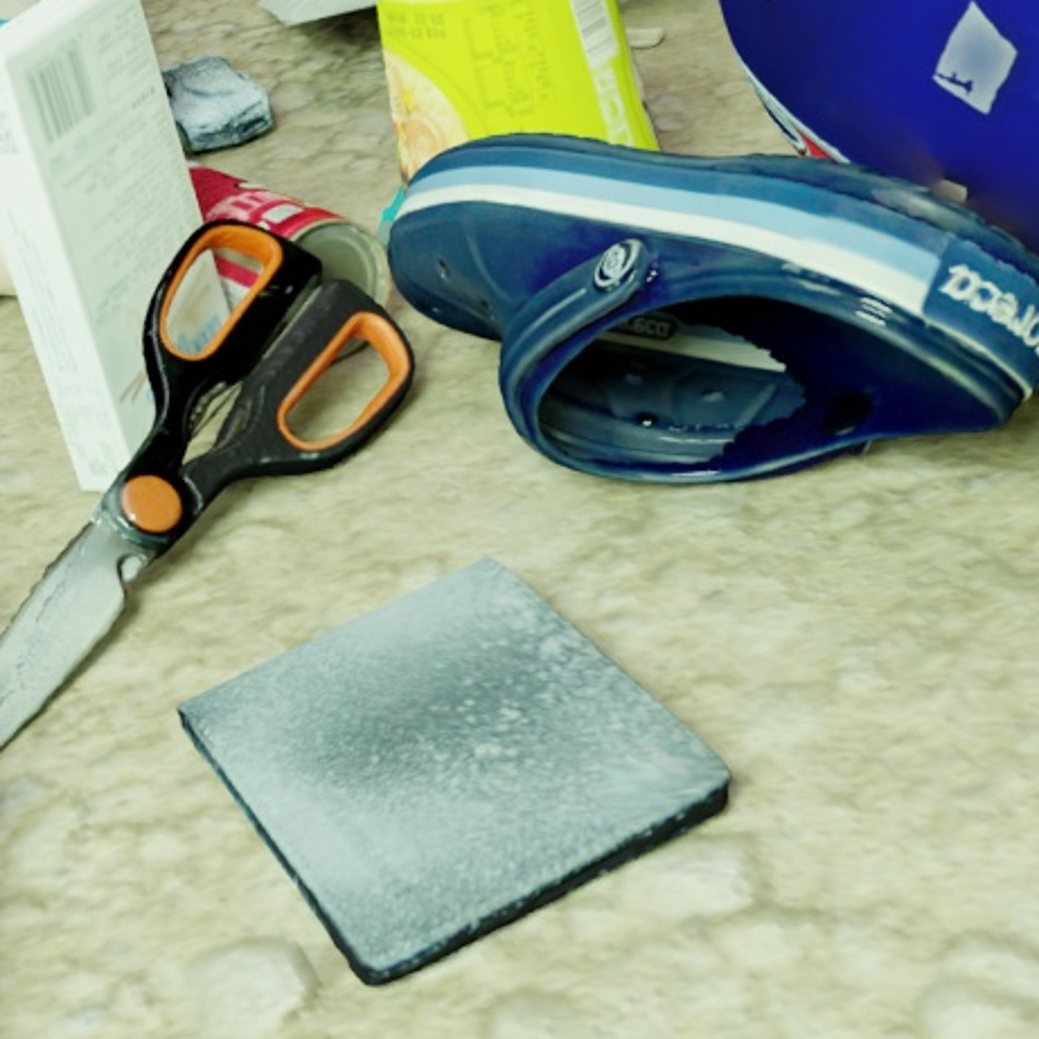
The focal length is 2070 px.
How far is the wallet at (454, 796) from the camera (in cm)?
50.7
